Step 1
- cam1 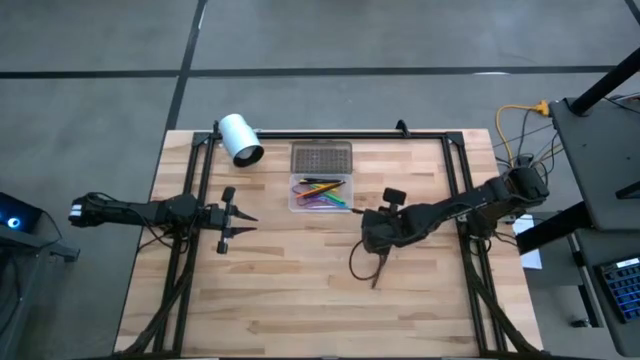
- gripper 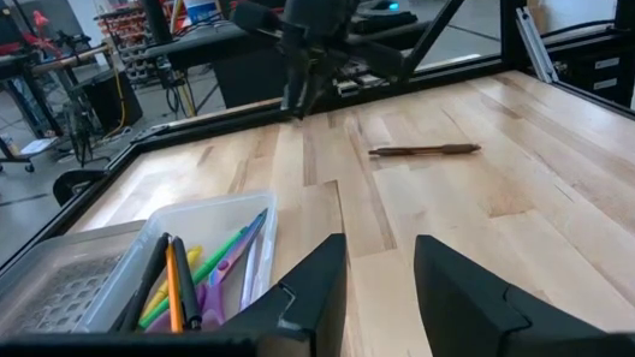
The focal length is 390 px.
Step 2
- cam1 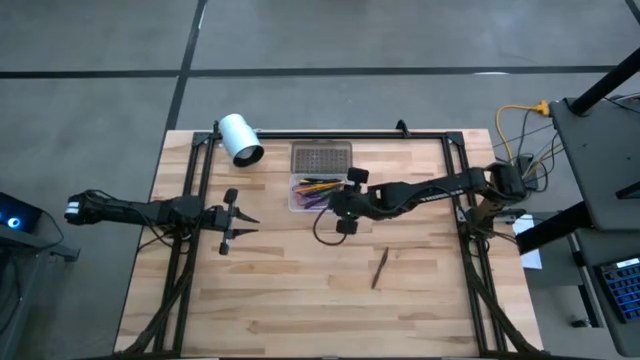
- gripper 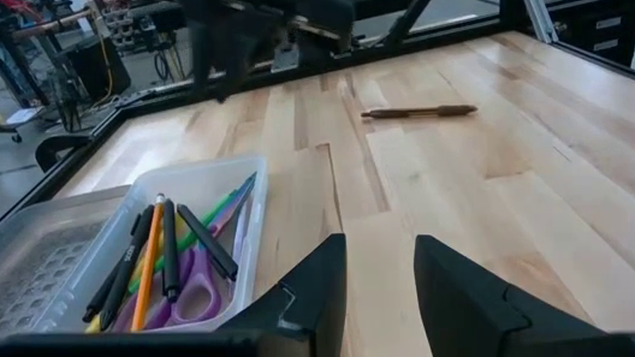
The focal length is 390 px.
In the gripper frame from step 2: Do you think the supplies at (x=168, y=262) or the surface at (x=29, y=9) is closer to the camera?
The supplies at (x=168, y=262) sit closer.
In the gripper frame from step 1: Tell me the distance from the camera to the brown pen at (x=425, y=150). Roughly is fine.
Roughly 0.50 m from the viewpoint.
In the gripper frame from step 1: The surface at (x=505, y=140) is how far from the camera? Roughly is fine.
Close to 0.48 m.
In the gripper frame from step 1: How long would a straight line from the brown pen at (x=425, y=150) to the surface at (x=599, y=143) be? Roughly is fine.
Approximately 0.20 m.
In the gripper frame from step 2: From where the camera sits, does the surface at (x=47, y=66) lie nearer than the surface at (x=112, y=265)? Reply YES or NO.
NO
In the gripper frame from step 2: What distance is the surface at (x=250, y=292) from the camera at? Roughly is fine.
Somewhere near 0.28 m.
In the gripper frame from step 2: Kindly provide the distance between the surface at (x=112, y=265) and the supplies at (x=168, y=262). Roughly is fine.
I'd say 0.07 m.
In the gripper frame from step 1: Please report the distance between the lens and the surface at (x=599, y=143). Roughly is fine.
Around 0.42 m.
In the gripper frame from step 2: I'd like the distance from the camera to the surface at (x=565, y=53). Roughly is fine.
Approximately 0.54 m.
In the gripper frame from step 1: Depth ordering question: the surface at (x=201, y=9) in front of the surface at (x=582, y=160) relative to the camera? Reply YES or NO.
NO
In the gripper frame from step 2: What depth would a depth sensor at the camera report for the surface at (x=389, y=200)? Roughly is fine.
The surface at (x=389, y=200) sits about 0.35 m away.
